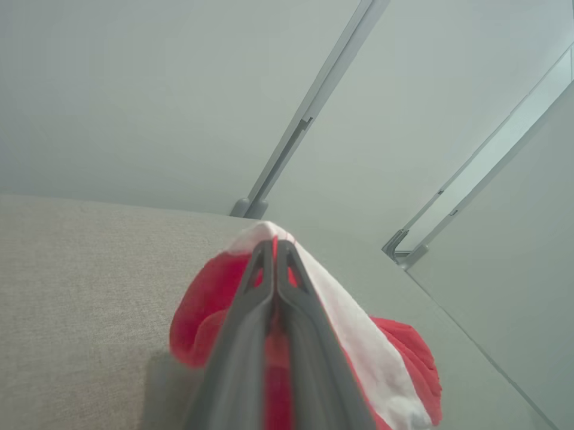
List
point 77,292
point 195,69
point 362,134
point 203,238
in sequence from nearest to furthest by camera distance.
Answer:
point 77,292
point 203,238
point 195,69
point 362,134

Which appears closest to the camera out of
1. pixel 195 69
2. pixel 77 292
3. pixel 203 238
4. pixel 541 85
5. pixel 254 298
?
pixel 254 298

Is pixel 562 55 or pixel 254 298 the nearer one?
pixel 254 298

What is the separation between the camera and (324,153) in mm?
805

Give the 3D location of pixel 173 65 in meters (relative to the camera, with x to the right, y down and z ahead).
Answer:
(-0.190, -0.251, 0.476)

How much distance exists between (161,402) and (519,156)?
52.09 inches

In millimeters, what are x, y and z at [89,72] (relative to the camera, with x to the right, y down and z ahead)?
(-295, -213, 416)

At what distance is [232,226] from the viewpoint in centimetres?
39.9

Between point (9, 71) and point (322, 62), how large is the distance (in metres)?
0.540

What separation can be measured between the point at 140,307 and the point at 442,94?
955mm

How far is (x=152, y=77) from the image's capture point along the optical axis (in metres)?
0.470

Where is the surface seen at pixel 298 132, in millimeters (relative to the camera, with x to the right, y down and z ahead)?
(28, -202, 719)

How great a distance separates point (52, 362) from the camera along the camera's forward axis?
167 mm

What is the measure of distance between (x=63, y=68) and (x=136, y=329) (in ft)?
1.327

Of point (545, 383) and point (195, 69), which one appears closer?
point (195, 69)

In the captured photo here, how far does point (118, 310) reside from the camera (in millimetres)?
215

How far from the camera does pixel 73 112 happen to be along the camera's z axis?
1.445 ft

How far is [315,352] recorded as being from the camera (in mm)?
63

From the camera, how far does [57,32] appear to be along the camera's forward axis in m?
0.363

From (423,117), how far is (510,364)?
34.36 inches

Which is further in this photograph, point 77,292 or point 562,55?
point 562,55

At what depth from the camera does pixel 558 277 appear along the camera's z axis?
945 millimetres

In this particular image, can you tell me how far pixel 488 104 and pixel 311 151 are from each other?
0.696 metres
